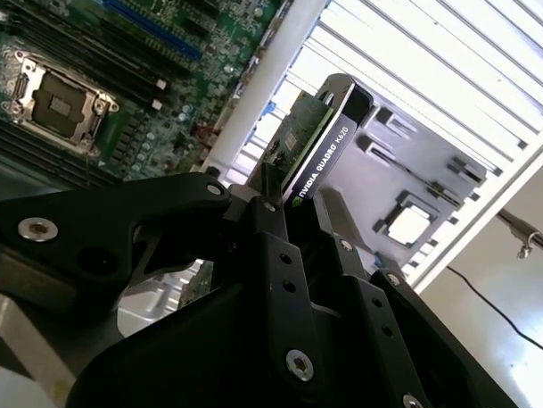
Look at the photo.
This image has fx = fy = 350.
> Is the spot at (115, 135) located more distant from the camera compared to the spot at (394, 397)? (Y/N)
Y
> How far from the camera would you say the spot at (404, 34) is?
Looks like 36.2 cm.
> Let me check the distance from the spot at (346, 203) to the spot at (394, 397).
Straight line: 37.7 cm.
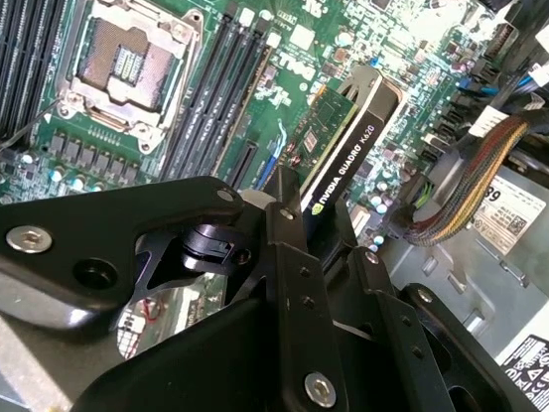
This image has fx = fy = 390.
> Is the spot at (65, 2) located more distant from the camera compared to the spot at (5, 203)? (Y/N)
N
> How far from the camera would you say the spot at (278, 248) is?
Looks like 9.8 cm.
> Let me check the distance from the spot at (278, 248) to the spot at (471, 193).
Straight line: 17.8 cm.
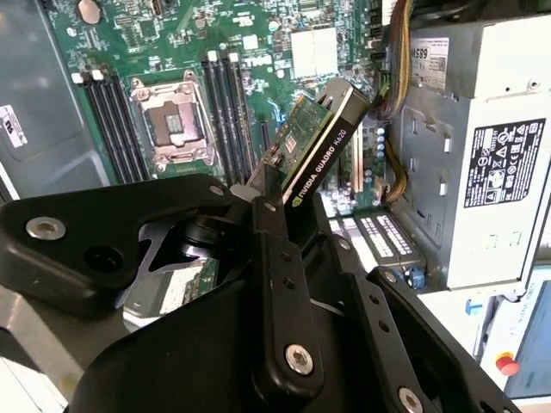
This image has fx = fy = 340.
> Is the spot at (19, 89) located more distant from the camera compared to the spot at (520, 76)? (Y/N)
Y
> How far from the camera would you say the spot at (133, 237) is?
Looks like 7.6 cm.
> Let me check the distance from the spot at (325, 286) to the spot at (133, 237).
Straight line: 6.0 cm.
